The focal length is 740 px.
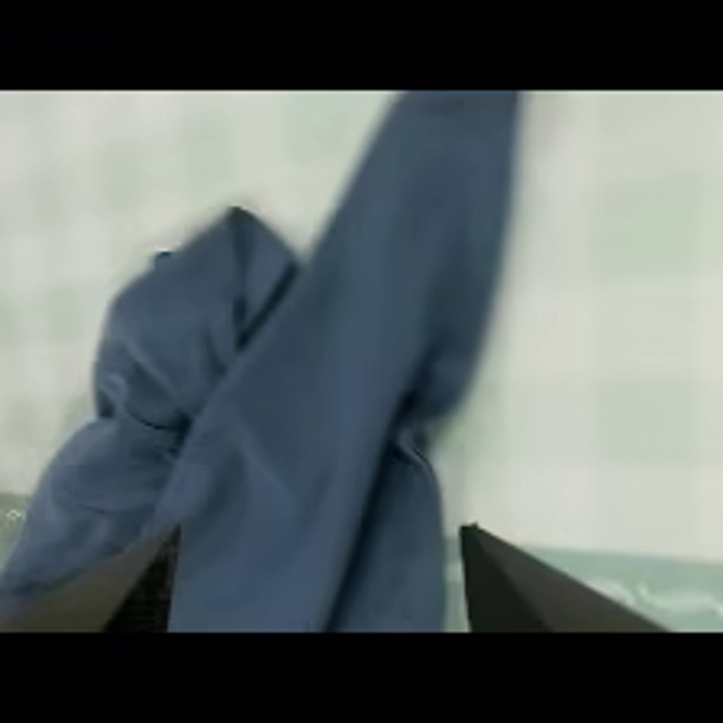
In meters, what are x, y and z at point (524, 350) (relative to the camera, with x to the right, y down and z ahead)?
(0.094, -0.023, 0.329)

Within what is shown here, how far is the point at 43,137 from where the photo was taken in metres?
0.506

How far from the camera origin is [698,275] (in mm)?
282

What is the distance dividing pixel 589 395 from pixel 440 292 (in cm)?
8.0

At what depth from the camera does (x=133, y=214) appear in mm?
468

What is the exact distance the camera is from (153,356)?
42.7cm

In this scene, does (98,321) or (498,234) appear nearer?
(498,234)

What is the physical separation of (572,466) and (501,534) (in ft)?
0.169

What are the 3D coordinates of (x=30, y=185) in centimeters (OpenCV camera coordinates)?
(-20.2, -15.4, 52.8)

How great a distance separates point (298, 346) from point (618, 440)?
0.157m

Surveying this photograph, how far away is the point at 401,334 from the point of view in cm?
34.8

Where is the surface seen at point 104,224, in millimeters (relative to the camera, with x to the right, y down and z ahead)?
(-138, -117, 487)

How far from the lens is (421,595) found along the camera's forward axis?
367mm

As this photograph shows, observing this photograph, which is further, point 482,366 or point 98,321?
point 98,321

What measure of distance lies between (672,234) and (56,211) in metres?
0.398

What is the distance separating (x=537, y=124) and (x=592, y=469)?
0.148 metres

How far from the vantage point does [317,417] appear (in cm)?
37.5

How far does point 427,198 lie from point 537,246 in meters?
0.053

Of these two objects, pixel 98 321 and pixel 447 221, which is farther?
pixel 98 321

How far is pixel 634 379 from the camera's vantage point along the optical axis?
0.304 meters

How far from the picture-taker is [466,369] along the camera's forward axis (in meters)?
0.348
